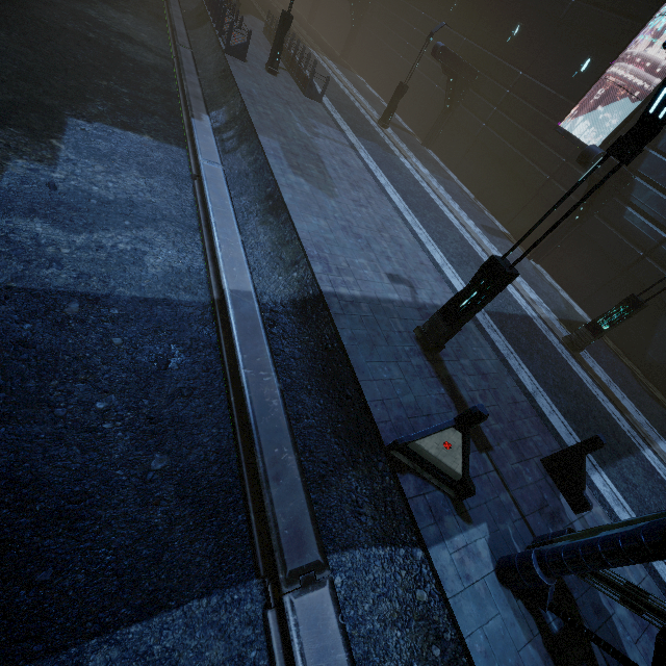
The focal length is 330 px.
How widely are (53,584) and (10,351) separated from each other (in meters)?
3.24

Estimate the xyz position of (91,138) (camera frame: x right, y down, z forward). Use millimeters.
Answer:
(-6443, -5168, 8867)

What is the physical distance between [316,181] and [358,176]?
297 centimetres

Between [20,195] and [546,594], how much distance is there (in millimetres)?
11333

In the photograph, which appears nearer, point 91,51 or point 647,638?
point 647,638

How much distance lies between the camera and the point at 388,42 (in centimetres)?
2806

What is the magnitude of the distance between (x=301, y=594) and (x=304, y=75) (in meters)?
21.5

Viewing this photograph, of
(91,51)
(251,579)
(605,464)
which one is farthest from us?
(91,51)

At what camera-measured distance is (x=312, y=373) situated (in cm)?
669

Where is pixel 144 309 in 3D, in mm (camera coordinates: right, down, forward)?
(-3596, -446, 6340)

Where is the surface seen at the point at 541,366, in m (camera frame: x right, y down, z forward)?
(6.28, 1.02, 10.02)

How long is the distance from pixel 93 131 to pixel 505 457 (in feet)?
42.8

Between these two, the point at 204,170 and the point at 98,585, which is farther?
the point at 204,170

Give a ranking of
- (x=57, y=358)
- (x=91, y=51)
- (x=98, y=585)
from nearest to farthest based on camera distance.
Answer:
1. (x=98, y=585)
2. (x=57, y=358)
3. (x=91, y=51)

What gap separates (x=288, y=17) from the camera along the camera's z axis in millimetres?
15586

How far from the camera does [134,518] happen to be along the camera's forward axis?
433 cm

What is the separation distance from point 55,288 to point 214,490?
4.46 m

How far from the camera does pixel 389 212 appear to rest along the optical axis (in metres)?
12.4

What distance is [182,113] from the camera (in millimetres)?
11859

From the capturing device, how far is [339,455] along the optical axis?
5.80 metres

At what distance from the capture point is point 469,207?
727 inches

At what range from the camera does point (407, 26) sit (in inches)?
1033

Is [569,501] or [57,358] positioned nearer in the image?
[57,358]
